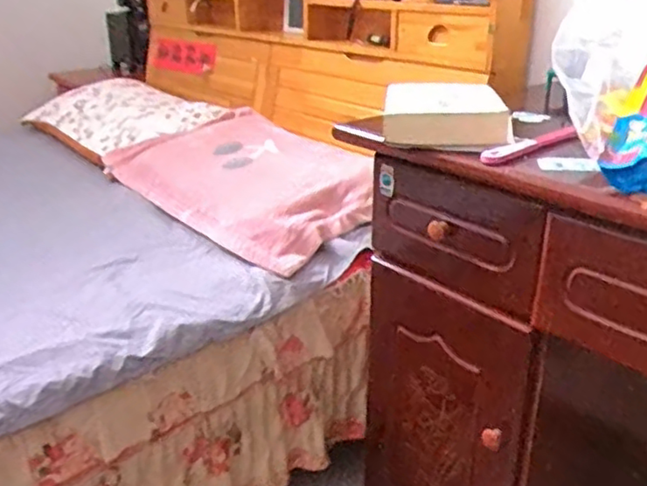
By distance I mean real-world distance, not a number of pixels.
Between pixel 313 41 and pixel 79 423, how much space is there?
121.3cm

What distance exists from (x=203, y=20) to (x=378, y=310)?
167.1 cm

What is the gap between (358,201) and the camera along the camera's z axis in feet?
4.266

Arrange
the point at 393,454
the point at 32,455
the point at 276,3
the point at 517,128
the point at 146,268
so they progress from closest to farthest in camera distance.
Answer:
the point at 32,455 → the point at 517,128 → the point at 393,454 → the point at 146,268 → the point at 276,3

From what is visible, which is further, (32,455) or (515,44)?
(515,44)

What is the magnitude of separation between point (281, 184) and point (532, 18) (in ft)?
2.042

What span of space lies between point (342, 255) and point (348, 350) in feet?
0.617

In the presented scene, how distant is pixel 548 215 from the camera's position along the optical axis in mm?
739

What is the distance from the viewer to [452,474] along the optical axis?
998 mm

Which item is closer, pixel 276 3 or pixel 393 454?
pixel 393 454

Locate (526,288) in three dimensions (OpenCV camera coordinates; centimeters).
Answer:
(24.9, 5.5, 79.8)

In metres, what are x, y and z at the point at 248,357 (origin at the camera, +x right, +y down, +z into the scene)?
(-0.124, 0.190, 1.084)

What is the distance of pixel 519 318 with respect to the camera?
82.9 cm

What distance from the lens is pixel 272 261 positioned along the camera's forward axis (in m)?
1.157

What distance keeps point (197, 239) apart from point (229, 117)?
677mm

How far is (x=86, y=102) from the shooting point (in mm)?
2251

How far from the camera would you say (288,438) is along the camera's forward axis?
47.98 inches

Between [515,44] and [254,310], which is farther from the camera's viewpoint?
[515,44]

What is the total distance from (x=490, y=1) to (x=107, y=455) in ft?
3.476

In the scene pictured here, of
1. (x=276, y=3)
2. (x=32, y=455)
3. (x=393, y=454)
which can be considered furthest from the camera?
(x=276, y=3)

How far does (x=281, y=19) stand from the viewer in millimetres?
1991

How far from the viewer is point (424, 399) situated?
3.316 ft

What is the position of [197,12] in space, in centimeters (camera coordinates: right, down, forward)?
(-44.3, -80.8, 228.7)
